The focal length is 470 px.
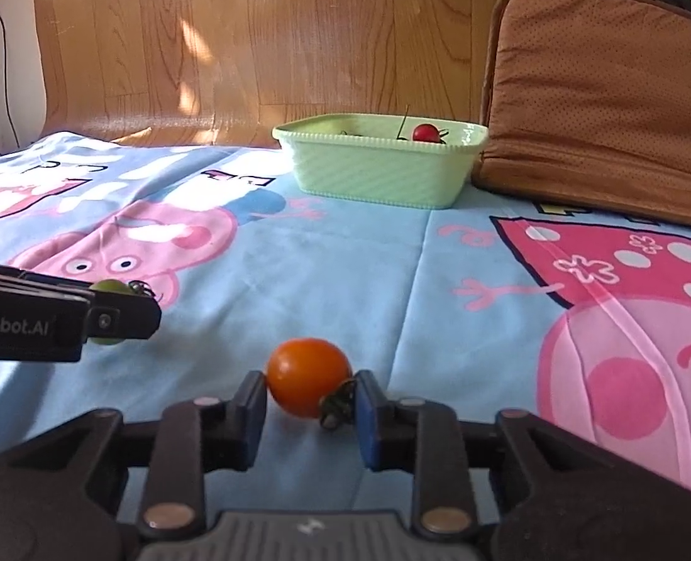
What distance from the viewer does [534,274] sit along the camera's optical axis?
0.857 ft

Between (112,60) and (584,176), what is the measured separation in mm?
657

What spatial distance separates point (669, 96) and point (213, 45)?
1.876ft

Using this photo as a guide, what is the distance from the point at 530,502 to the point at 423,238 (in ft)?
0.843

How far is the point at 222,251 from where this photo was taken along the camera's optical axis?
286mm

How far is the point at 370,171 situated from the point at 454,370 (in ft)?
0.666

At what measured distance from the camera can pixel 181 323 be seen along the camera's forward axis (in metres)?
0.216

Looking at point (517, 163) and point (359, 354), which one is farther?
point (517, 163)

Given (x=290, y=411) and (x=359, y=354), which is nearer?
(x=290, y=411)

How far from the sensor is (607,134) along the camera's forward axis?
1.521 feet

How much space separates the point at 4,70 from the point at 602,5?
93.8cm

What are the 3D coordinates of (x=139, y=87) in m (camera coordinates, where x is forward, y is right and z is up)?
(0.602, -0.299, 0.286)

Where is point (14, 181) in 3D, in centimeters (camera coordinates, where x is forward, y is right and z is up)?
(45.4, -39.7, 11.9)

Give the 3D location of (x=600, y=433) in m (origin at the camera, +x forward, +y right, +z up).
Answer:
(0.154, 0.099, -0.058)

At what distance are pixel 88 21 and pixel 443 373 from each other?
714 millimetres

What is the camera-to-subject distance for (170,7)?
0.528 meters

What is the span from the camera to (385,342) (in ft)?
0.680

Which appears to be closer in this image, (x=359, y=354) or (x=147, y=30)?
(x=359, y=354)

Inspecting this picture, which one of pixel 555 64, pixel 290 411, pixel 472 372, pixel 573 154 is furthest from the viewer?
pixel 573 154

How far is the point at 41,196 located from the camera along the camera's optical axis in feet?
1.276

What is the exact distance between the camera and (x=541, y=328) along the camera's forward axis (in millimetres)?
213

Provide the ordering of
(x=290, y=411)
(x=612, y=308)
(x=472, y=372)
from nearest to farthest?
(x=290, y=411)
(x=472, y=372)
(x=612, y=308)

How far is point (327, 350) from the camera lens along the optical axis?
0.473 feet
